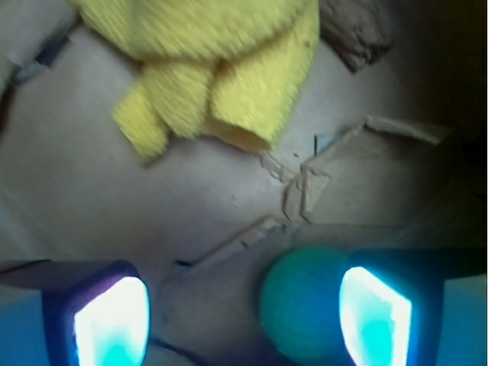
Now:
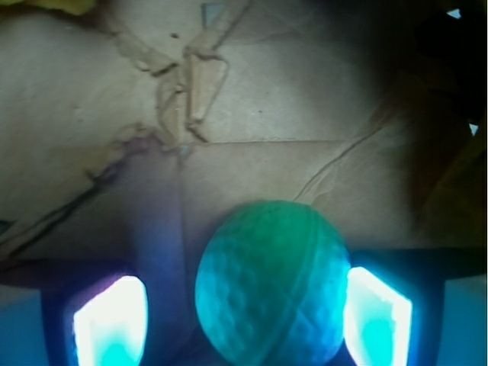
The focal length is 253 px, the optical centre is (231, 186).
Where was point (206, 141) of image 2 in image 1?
[310, 223]
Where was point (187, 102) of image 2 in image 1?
[302, 199]
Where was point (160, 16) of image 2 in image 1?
[288, 144]
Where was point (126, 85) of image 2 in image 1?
[265, 187]
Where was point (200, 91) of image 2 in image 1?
[310, 192]
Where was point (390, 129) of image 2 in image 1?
[440, 219]
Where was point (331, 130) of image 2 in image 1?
[396, 218]
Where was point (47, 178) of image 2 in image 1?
[213, 240]
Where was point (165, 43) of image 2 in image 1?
[290, 161]
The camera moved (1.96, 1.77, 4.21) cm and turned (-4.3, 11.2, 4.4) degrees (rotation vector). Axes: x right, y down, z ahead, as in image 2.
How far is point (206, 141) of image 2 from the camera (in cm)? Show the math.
Match in image 1: (310, 223)
Lens distortion: small
Without the rotation = (310, 223) rotated by (4.3, -11.2, -4.4) degrees = (260, 199)
Disparity in y = 199 - 141 = 58 px
Pixels from centre = 199 - 186 = 13 px
Depth = (focal length * move down - pixels from centre * move ahead) / disparity = (253 * 1.77 - 13 * 4.21) / 58 = (447.81 - 54.73) / 58 = 393.08 / 58 = 6.8 cm
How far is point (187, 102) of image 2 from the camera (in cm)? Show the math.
Match in image 1: (302, 199)
Lens distortion: small
Without the rotation = (302, 199) rotated by (4.3, -11.2, -4.4) degrees = (251, 176)
Disparity in y = 176 - 102 = 74 px
Pixels from centre = 176 - 186 = -10 px
Depth = (focal length * move down - pixels from centre * move ahead) / disparity = (253 * 1.77 - (-10) * 4.21) / 74 = (447.81 - (-42.1)) / 74 = 489.91 / 74 = 6.6 cm
